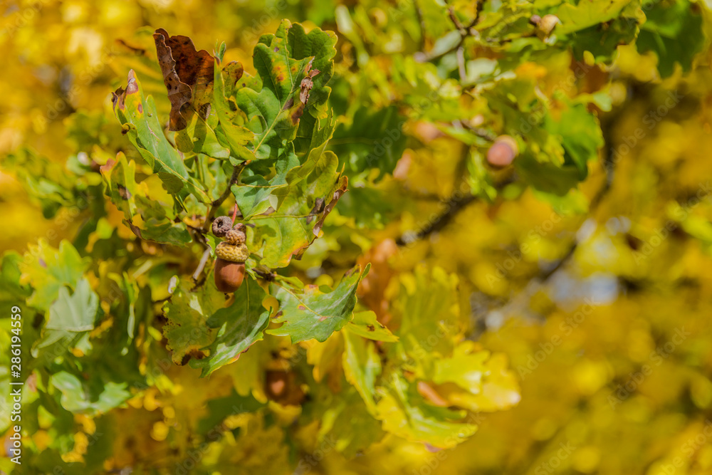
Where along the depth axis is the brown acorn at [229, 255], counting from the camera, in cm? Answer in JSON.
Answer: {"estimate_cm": 34.4}
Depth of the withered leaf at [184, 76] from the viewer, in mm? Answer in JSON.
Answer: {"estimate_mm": 339}
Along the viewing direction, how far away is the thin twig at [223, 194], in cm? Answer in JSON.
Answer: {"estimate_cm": 34.7}
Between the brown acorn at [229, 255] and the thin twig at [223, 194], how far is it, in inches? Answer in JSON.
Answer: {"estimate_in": 1.1}
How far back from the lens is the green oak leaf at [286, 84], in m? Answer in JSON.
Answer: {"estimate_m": 0.343}
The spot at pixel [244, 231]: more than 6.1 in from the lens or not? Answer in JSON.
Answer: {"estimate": true}
